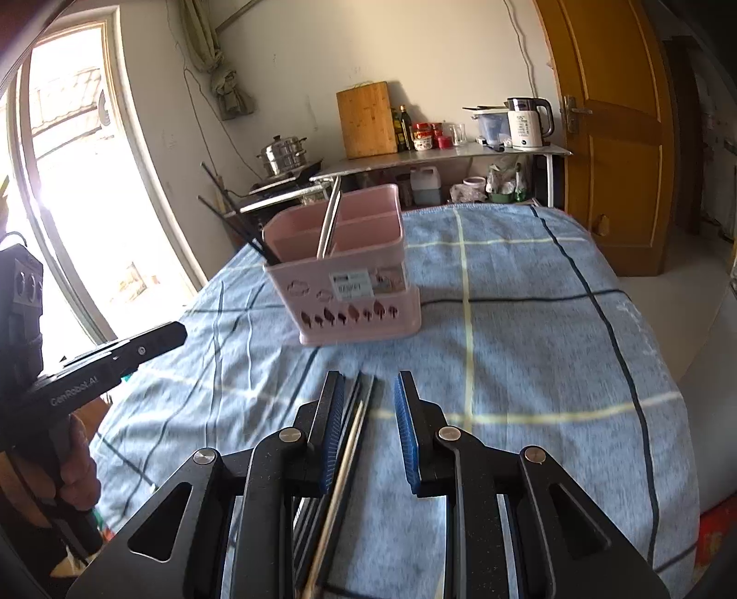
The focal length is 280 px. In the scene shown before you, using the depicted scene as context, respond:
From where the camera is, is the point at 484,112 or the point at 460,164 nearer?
the point at 484,112

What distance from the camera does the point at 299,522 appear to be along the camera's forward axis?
6.66 inches

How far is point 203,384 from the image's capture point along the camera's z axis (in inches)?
12.54

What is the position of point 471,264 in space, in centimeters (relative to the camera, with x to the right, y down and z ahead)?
(14.8, -6.4, 37.7)

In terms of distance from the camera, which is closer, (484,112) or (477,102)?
(484,112)

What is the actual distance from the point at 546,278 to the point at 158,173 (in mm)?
1625

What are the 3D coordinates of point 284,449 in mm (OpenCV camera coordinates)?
(-23, 40, 71)

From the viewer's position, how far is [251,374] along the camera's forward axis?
1.030 feet

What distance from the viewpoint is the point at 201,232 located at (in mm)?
1351

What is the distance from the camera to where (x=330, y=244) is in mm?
256

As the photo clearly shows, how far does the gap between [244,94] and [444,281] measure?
193.6cm

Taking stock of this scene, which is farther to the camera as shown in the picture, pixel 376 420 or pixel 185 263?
pixel 185 263

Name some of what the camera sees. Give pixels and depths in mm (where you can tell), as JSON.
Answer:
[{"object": "pink divided caddy", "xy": [355, 295], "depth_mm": 287}, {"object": "window", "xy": [78, 184]}, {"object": "table", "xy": [530, 346], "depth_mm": 242}]

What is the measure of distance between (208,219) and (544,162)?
1823 mm

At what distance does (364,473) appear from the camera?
19.6cm

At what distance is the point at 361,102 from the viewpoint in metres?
1.282

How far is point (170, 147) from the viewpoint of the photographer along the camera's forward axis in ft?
3.460

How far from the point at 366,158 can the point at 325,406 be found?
1563 mm
